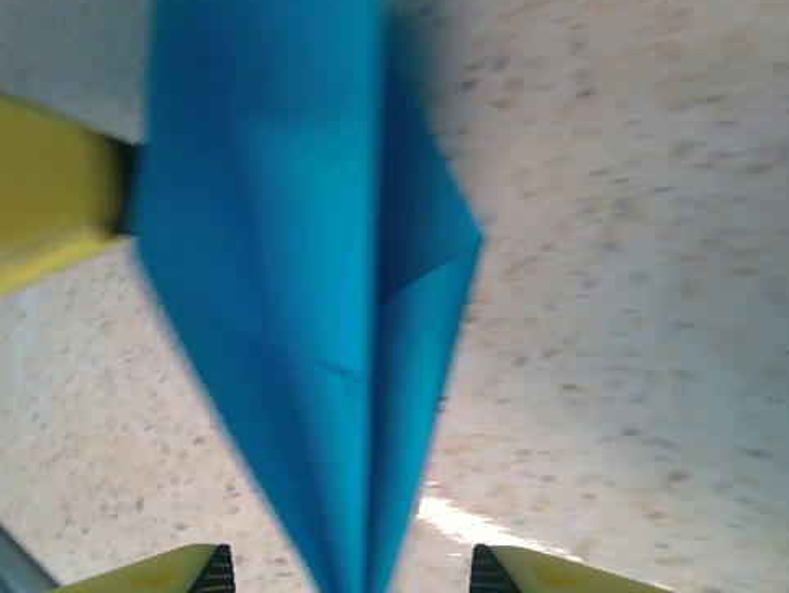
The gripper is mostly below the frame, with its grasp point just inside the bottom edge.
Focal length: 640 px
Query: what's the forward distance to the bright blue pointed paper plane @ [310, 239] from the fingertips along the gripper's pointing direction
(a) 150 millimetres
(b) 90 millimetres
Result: b
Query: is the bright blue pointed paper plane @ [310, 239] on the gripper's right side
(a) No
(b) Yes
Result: a
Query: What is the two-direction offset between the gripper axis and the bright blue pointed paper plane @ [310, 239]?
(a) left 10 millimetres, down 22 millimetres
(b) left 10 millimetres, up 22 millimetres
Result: b
